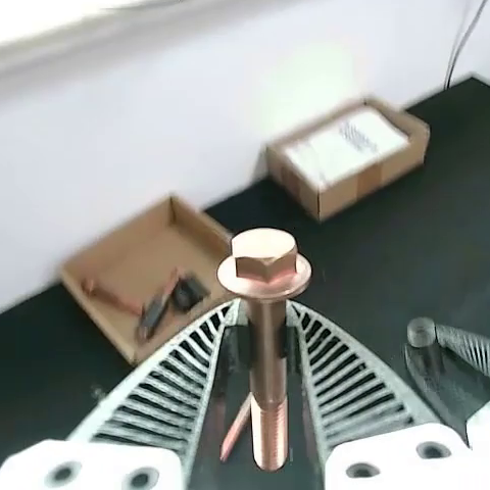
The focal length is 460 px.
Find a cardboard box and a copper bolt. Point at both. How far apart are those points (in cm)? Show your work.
Cardboard box: pixel (133, 260), depth ≈ 50.7 cm
Copper bolt: pixel (270, 283), depth ≈ 11.0 cm
Offset across the image ≈ 17.4 cm
Depth offset = 50.7 - 11.0 = 39.7 cm
Straight-line distance = √(offset across the image² + depth offset²) = √(17.4² + 39.7²) = 43.3 cm
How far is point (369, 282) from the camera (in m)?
0.520
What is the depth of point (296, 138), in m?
0.623
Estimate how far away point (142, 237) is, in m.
0.522
